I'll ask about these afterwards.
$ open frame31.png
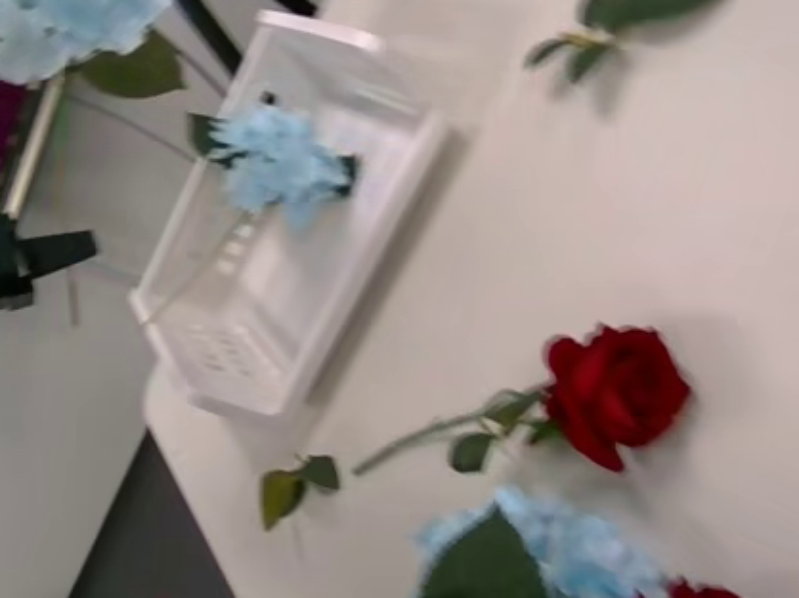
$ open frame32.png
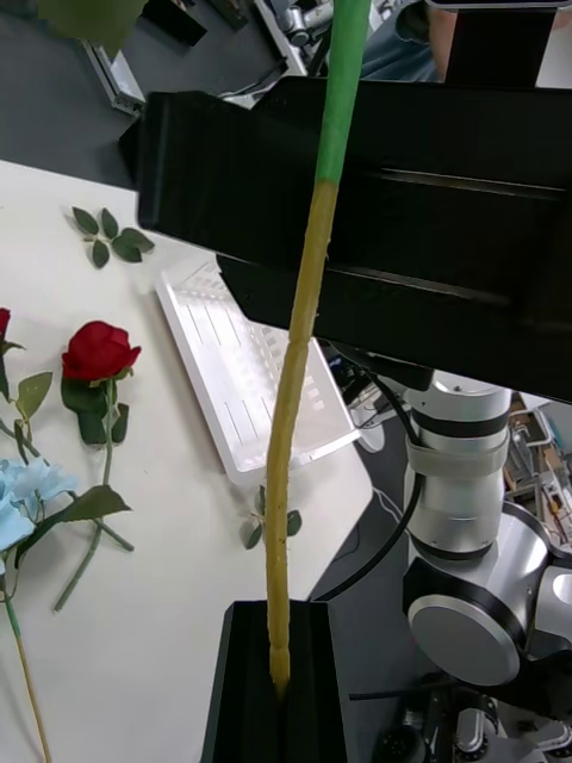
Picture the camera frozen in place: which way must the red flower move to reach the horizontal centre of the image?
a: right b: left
a

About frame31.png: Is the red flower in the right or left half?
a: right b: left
a

